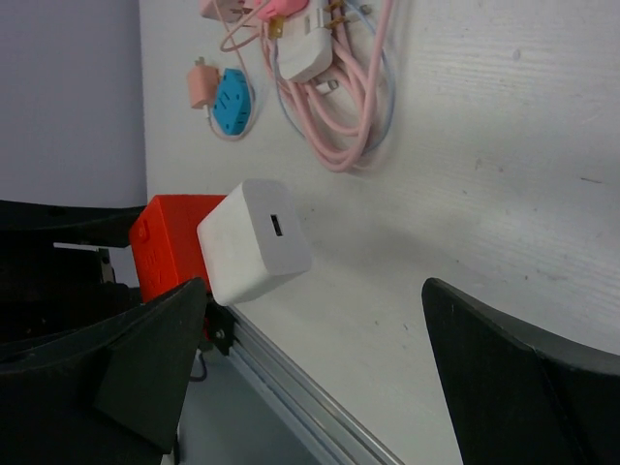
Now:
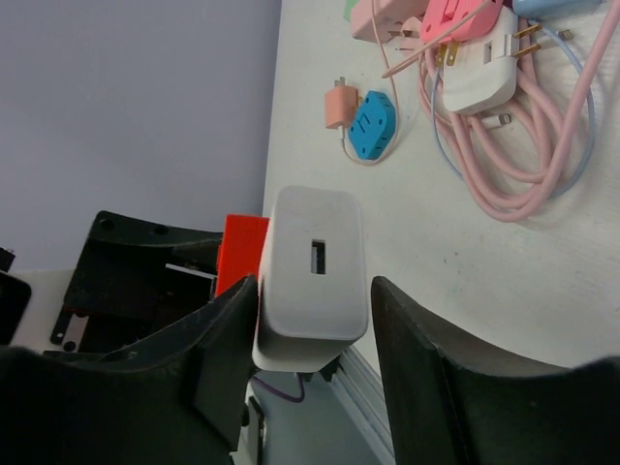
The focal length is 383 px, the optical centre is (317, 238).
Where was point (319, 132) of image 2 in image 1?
[186, 112]
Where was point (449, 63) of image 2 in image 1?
[277, 35]
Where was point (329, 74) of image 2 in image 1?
[190, 55]
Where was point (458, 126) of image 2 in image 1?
[296, 93]
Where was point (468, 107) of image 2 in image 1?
[299, 74]
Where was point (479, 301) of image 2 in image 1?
[334, 248]
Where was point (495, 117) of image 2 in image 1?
[325, 83]
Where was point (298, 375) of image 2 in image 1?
[199, 354]
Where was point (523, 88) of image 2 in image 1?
[339, 56]
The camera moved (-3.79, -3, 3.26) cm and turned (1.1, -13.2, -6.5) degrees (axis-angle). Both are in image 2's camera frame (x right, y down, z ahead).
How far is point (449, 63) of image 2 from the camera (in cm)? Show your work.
In image 1: (277, 35)
Lens distortion: small
Corrected for the turn = (277, 35) rotated by (-1.1, 13.2, 6.5) degrees = (388, 44)
Shift in x = 388 - 449 = -61 px
Pixels from centre = 388 - 317 = 71 px
Depth = (focal length * move right - pixels from centre * move ahead) / shift = (383 * (-3.79) - 71 * 3.26) / (-61) = (-1451.57 - 231.46) / (-61) = -1683.03 / (-61) = 27.6 cm
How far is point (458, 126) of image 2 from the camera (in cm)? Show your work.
In image 1: (296, 93)
Lens distortion: small
Corrected for the turn = (296, 93) rotated by (-1.1, 13.2, 6.5) degrees = (401, 102)
Shift in x = 401 - 458 = -57 px
Pixels from centre = 401 - 317 = 84 px
Depth = (focal length * move right - pixels from centre * move ahead) / shift = (383 * (-3.79) - 84 * 3.26) / (-57) = (-1451.57 - 273.84) / (-57) = -1725.41 / (-57) = 30.3 cm
